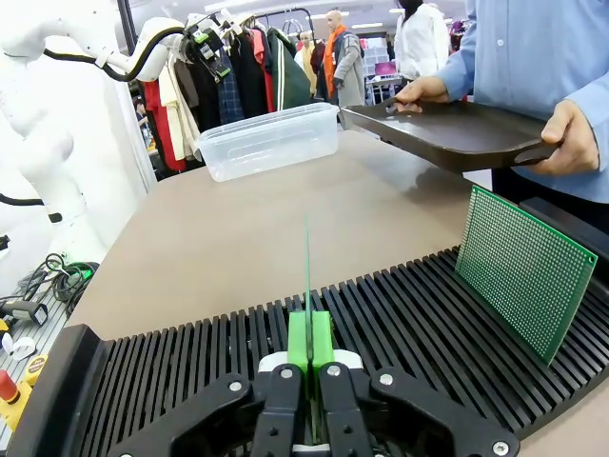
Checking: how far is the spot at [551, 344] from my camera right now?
6.3 inches
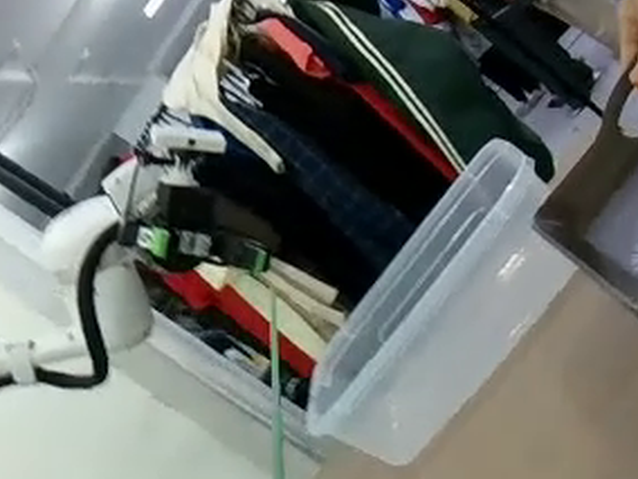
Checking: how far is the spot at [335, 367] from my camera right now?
34.9 inches
